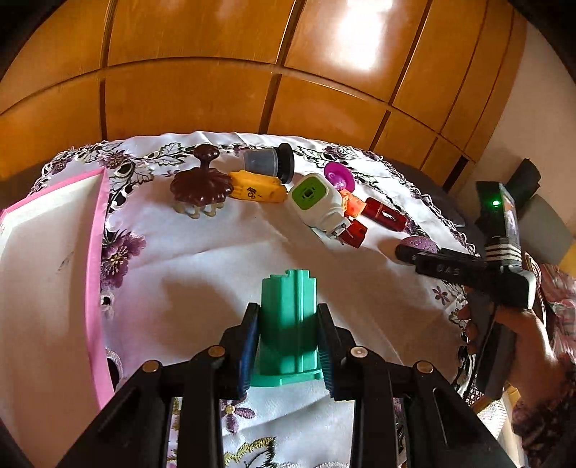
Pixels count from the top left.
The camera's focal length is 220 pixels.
Out of the brown scalp brush at (202, 185) and the wooden panelled wall at (252, 79), which is closer in? -> brown scalp brush
Out of the spot at (197, 194) and the green plastic block at (288, 324), which is closer in? -> green plastic block at (288, 324)
Out of the white embroidered tablecloth at (202, 274) and the spot at (153, 294), which is closer in? -> spot at (153, 294)
Out of the spot at (186, 179) and the spot at (151, 313), which is closer in? -> spot at (151, 313)
Out of the spot at (378, 72) and the spot at (252, 293), which is closer in? -> spot at (252, 293)
Work out how far the spot at (319, 387) is from the camera's viewpoint. [inches] Round it. -> 5
